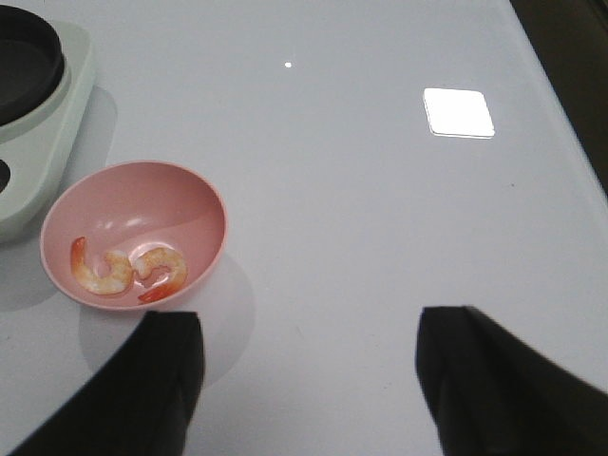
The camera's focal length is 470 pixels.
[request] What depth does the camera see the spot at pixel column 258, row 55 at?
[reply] In camera coordinates, the spot at pixel column 258, row 55 has a depth of 0.574 metres.
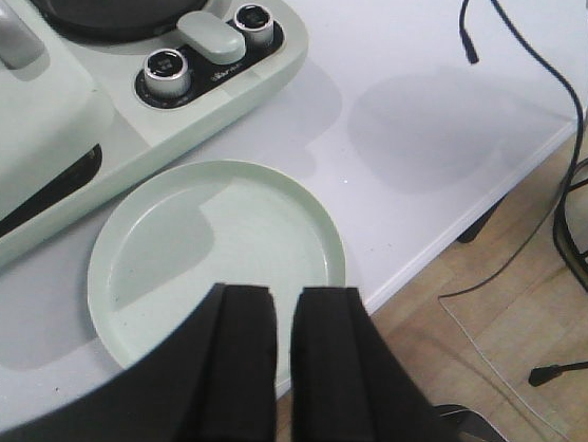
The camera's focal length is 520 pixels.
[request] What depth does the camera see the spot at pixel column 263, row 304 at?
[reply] In camera coordinates, the spot at pixel column 263, row 304 has a depth of 0.107 metres.
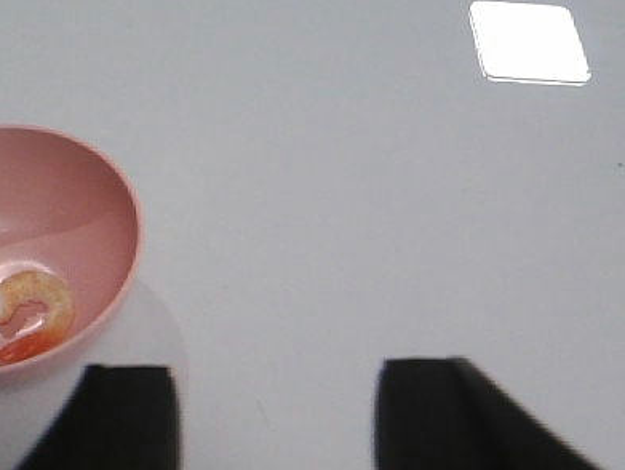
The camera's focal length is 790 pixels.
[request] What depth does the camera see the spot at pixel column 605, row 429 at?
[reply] In camera coordinates, the spot at pixel column 605, row 429 has a depth of 0.406 metres.
